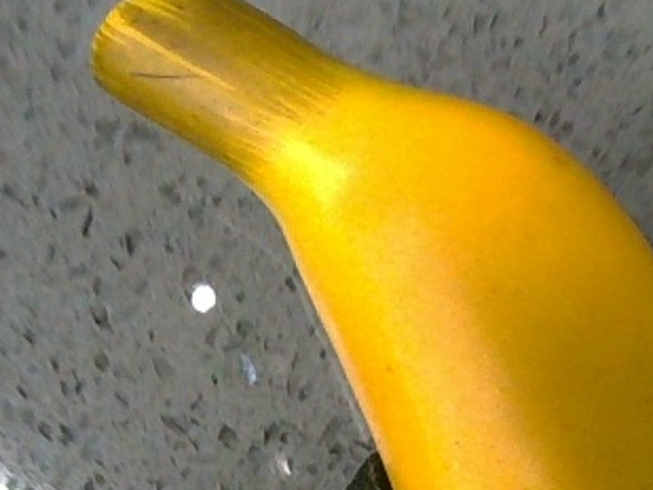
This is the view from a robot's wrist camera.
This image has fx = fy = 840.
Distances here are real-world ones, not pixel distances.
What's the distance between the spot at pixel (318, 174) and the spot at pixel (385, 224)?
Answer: 0.4 inches
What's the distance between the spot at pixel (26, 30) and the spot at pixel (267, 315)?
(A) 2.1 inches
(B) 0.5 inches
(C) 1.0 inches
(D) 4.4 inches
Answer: A
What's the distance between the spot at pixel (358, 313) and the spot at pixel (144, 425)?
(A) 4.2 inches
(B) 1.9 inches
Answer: B
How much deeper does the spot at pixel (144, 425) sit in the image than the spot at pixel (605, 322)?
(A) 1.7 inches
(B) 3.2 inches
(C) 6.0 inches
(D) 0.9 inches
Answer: A
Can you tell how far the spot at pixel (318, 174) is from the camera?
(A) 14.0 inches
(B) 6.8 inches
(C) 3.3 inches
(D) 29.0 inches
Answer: C
